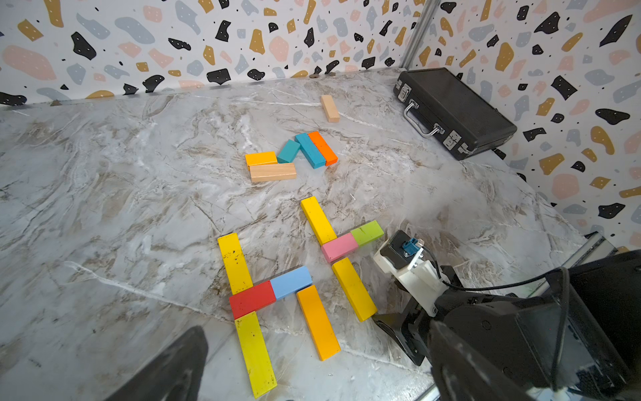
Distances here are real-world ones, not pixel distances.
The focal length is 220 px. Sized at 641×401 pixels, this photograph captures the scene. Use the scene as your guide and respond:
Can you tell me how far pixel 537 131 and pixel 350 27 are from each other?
578 mm

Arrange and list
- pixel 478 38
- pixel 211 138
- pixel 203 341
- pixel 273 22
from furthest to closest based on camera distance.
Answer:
pixel 478 38
pixel 273 22
pixel 211 138
pixel 203 341

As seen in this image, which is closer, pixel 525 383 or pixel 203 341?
pixel 203 341

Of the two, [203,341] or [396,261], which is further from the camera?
[396,261]

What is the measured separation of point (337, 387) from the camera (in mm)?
297

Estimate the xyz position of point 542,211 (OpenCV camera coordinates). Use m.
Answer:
(0.554, 0.006, 0.550)

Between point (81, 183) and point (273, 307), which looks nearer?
point (273, 307)

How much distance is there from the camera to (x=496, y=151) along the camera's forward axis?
68.3cm

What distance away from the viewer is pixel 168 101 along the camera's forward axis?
20.09 inches

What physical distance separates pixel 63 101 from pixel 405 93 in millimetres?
820

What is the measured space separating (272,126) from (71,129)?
14.94 inches

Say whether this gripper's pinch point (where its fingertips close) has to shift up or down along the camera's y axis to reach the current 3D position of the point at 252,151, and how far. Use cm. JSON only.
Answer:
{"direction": "up", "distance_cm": 16.4}

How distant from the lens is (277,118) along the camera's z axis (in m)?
0.55

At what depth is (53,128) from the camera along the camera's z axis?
1.380ft

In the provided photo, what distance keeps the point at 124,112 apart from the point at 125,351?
1.434ft

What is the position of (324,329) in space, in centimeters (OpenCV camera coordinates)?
(1.1, 15.9, 31.5)

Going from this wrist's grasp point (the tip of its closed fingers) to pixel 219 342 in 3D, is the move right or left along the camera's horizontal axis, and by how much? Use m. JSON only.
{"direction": "left", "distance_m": 0.128}

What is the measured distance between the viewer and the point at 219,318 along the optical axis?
0.31 meters

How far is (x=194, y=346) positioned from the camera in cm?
8.6

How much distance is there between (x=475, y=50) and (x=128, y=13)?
0.86 m

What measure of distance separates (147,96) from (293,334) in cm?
56.9

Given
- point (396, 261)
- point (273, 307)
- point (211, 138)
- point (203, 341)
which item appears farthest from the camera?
point (211, 138)

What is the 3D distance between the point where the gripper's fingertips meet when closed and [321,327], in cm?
24.5

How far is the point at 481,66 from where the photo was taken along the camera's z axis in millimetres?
659

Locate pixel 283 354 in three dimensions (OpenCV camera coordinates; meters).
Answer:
(-0.044, 0.184, 0.304)

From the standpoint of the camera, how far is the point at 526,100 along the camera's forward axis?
597 millimetres

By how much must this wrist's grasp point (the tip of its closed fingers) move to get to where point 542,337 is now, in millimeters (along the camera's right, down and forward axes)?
(147, 27, 50)
